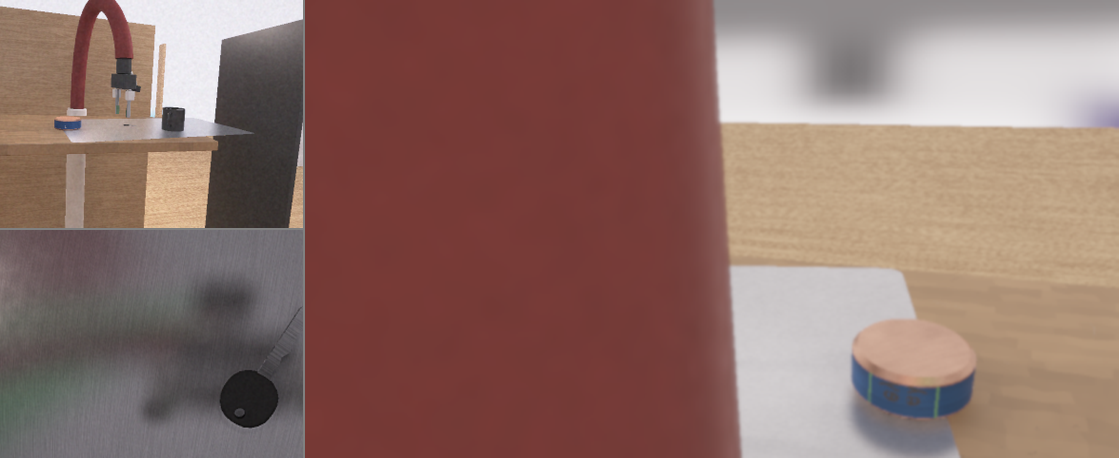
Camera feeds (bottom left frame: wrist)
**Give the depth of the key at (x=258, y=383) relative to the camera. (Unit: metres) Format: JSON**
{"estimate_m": 0.121}

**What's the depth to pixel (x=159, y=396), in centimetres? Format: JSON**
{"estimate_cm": 13.2}

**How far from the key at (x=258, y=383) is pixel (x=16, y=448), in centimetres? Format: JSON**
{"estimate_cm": 10.7}

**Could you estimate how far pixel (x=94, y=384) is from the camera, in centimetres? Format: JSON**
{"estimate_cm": 13.6}

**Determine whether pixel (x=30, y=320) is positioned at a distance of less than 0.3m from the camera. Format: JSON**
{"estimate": true}

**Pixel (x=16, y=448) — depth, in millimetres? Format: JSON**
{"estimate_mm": 148}

